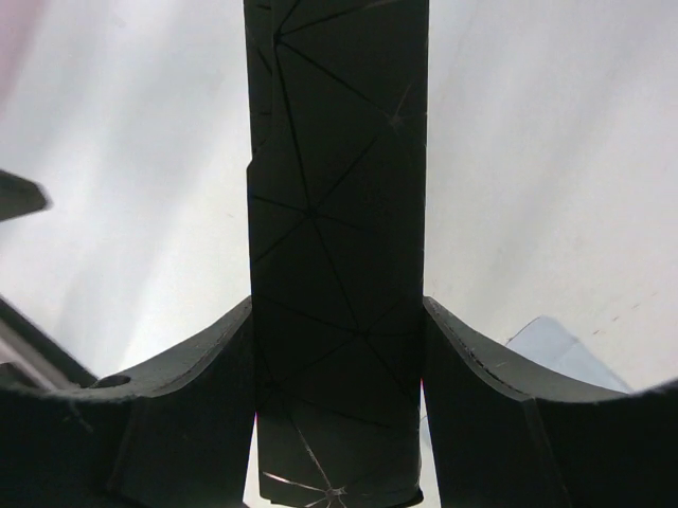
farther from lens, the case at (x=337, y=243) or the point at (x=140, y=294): the point at (x=140, y=294)
